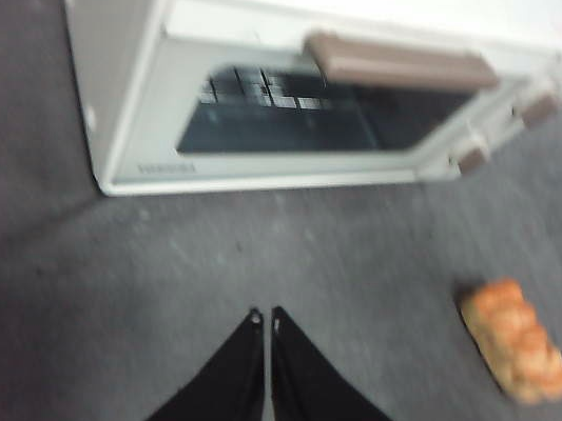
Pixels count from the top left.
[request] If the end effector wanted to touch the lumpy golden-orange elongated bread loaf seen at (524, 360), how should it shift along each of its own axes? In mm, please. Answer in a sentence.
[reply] In the gripper's own frame, the offset from the fingertips to the lumpy golden-orange elongated bread loaf seen at (524, 360) is 211 mm right, 188 mm down and 225 mm forward.
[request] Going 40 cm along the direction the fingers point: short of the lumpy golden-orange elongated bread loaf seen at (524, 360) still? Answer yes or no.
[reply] No.
